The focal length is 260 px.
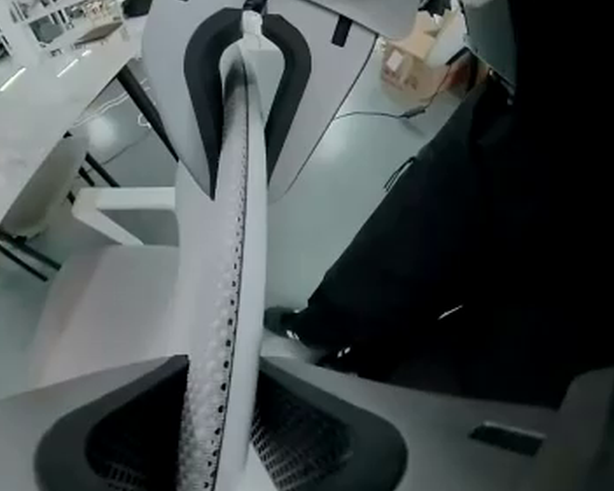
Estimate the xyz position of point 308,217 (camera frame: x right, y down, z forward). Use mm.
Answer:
(10, -119, 1160)

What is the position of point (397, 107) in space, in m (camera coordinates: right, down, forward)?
(0.616, -0.846, 1.614)

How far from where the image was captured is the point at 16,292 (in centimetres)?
75.6

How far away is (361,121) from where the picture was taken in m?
1.51

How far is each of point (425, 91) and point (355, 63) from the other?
6.438ft

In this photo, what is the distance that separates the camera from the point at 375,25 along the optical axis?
0.10 metres

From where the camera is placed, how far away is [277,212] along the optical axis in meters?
1.16

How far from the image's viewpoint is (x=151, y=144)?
4.124 ft

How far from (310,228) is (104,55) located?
95.2cm

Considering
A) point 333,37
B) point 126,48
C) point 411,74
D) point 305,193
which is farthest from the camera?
point 411,74

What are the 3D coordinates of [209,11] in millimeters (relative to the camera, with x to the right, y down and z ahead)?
(-32, -97, 80)

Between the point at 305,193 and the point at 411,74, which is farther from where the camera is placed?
the point at 411,74

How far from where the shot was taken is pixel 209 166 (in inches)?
4.91

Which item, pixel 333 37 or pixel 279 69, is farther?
pixel 279 69

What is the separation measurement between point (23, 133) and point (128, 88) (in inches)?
12.65

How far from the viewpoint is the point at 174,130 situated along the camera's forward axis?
11.0cm

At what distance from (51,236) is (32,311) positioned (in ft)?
1.36

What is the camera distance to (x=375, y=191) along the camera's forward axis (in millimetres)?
1262

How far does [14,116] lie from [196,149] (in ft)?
2.01

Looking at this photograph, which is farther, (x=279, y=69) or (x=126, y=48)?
(x=279, y=69)

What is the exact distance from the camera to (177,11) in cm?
7.7

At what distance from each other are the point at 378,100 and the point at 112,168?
169.8 centimetres

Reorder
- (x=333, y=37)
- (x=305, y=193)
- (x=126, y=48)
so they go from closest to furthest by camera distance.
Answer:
1. (x=333, y=37)
2. (x=126, y=48)
3. (x=305, y=193)
